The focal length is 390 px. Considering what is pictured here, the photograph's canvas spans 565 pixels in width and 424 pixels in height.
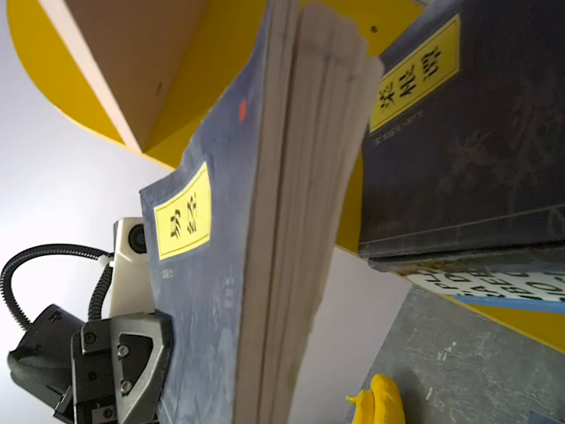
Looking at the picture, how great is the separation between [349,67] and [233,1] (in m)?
0.262

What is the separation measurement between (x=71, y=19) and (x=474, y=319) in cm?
51.1

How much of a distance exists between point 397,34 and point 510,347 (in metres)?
0.320

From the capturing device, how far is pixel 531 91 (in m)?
0.162

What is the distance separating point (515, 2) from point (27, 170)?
727mm

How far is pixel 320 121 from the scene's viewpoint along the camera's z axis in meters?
0.083

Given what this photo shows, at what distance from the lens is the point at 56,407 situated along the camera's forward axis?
0.305 m

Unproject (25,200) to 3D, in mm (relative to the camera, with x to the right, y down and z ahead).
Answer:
(-466, -19, 654)

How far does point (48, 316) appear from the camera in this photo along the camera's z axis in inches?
11.96

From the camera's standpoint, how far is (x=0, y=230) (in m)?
0.656

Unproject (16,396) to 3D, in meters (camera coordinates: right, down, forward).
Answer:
(-0.525, 0.339, 0.690)

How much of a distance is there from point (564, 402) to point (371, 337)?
373 mm

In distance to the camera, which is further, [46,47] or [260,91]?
[46,47]

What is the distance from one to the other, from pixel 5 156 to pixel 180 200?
2.155 ft

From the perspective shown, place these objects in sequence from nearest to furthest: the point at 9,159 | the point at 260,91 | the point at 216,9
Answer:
the point at 260,91 < the point at 216,9 < the point at 9,159

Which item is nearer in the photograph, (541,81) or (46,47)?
(541,81)

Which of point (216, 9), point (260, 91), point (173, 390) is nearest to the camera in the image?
point (260, 91)

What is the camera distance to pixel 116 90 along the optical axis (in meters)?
0.186

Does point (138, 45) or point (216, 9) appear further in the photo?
point (216, 9)

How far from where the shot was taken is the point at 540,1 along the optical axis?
166mm

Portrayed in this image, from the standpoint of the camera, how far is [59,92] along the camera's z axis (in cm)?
26.8

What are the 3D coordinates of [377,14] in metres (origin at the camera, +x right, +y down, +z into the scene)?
(0.075, -0.150, 0.333)

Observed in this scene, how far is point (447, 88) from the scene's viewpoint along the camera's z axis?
0.714 feet
